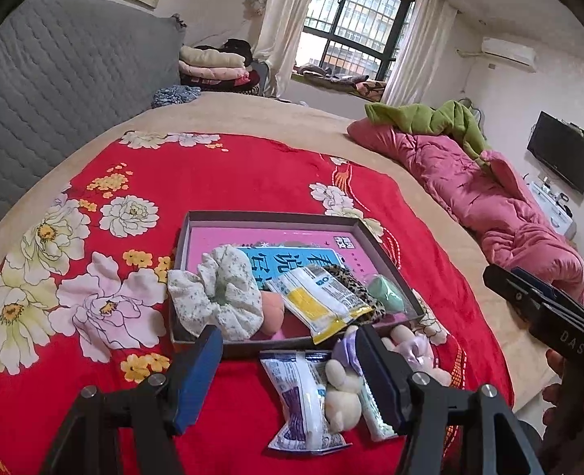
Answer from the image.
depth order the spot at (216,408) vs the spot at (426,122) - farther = spot at (426,122)
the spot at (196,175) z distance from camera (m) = 0.487
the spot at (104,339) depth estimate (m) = 0.175
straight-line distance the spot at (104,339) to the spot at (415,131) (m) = 1.256
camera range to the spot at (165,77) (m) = 1.139
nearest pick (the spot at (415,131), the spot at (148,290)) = spot at (148,290)
